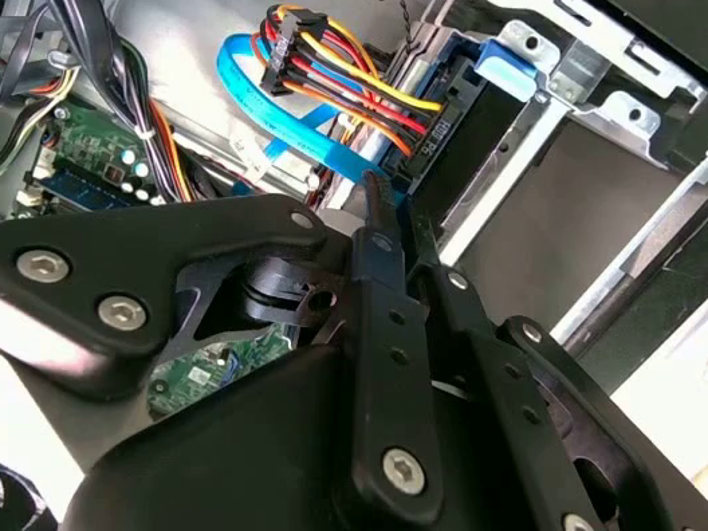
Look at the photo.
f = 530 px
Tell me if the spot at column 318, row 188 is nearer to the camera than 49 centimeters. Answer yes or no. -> Yes.
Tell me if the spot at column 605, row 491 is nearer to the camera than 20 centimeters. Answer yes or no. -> Yes.
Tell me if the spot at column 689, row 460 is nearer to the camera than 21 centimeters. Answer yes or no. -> No.
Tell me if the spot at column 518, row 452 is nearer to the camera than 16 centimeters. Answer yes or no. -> Yes.
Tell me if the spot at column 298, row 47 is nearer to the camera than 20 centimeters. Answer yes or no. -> Yes.
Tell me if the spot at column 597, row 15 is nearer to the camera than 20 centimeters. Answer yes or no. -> Yes.
